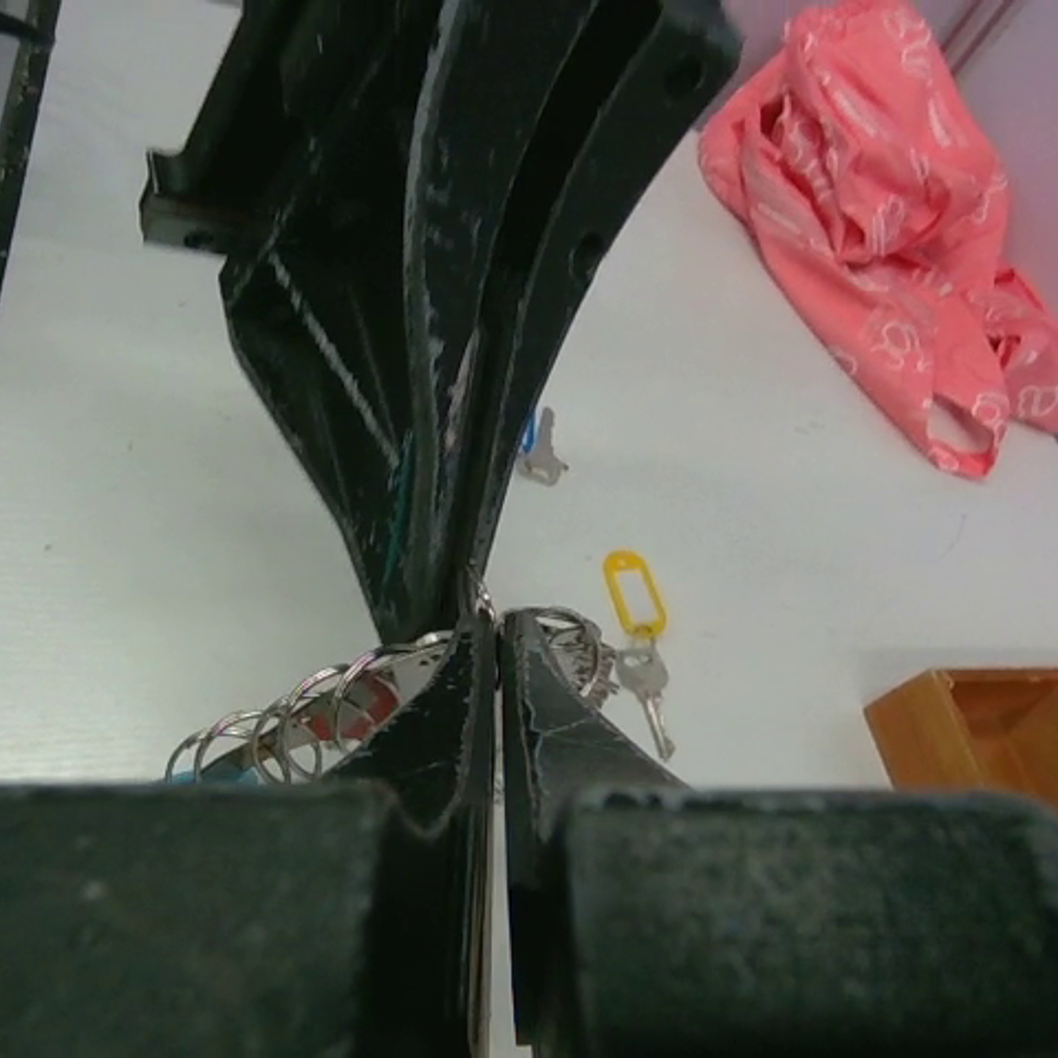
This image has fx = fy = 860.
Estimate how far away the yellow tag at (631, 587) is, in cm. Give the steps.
True span ≈ 4.7 cm
Edges: (617, 552), (652, 638)
Span in pixels = √((652 − 617)² + (638 − 552)²) = 93 px
Distance = focal length × true span ÷ span in pixels = 860 × 4.7 ÷ 93 = 43.5 cm
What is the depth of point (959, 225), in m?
0.621
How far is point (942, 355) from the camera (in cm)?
59.7
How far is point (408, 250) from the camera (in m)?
0.137
